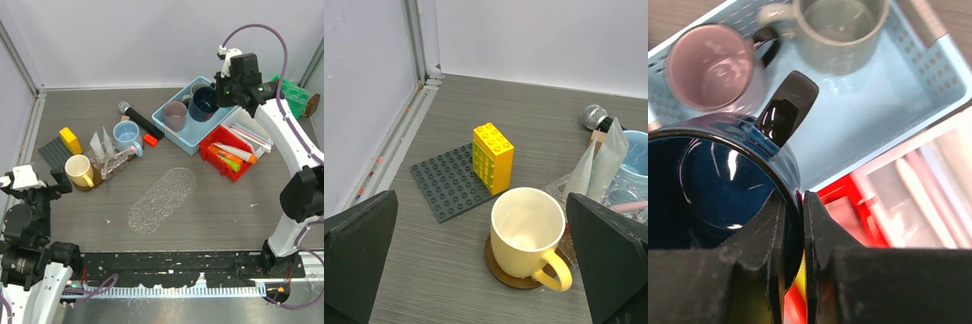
Input: What's the distance between the grey mug near [844, 19] and the dark blue mug near [674, 194]? Answer in mm. No need to be exact.
Output: 311 millimetres.
Input: Is the separation between the blue basket near [883, 116] and the camera under 620 millimetres? True or false?
Output: True.
Input: What's the range from the camera to the pink mug near [710, 66]? Answer in mm. No need to be exact.
Output: 368 millimetres.
Input: Measure how far the spot at pixel [771, 154] and the spot at pixel [950, 258] are from each other. Answer in mm. No need to be exact.
Output: 93 millimetres.
Input: Which is nearer in depth, the dark blue mug near [674, 194] or the spot at pixel [771, 154]?
Output: The spot at pixel [771, 154].
Input: Is the spot at pixel [701, 45] set back farther from the camera than the spot at pixel [689, 3]? True or false?
Output: False.
Input: Which one is more in the foreground, the grey mug near [844, 19] or the spot at pixel [960, 114]?
Output: The spot at pixel [960, 114].
Input: Need the camera-distance difference: the spot at pixel [926, 135] minus the spot at pixel [950, 258]. Answer in mm. No need to be exact.
Output: 267 millimetres.
